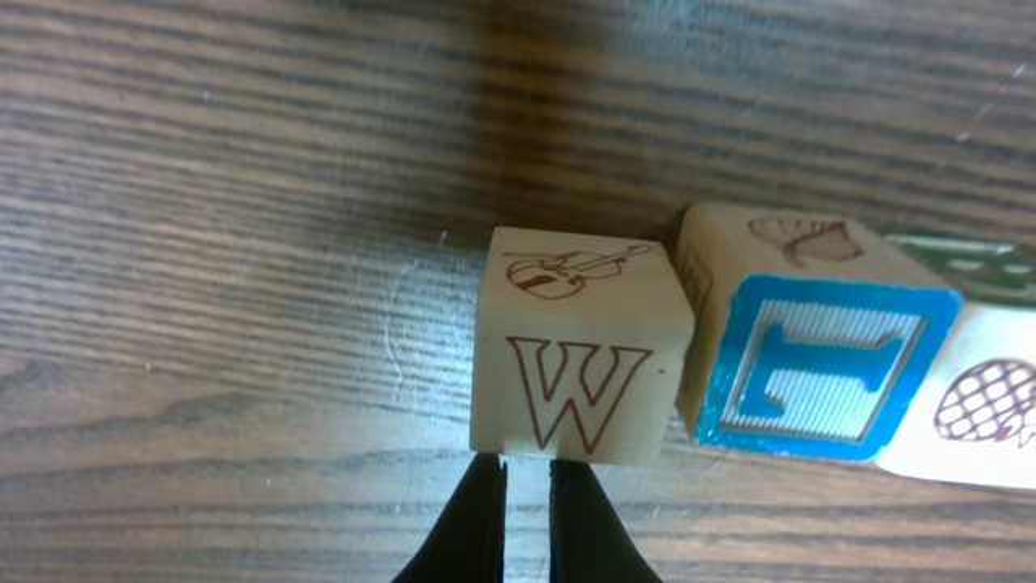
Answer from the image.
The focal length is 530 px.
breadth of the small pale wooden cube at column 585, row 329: 1.1 inches
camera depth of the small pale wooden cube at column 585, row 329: 2.8 inches
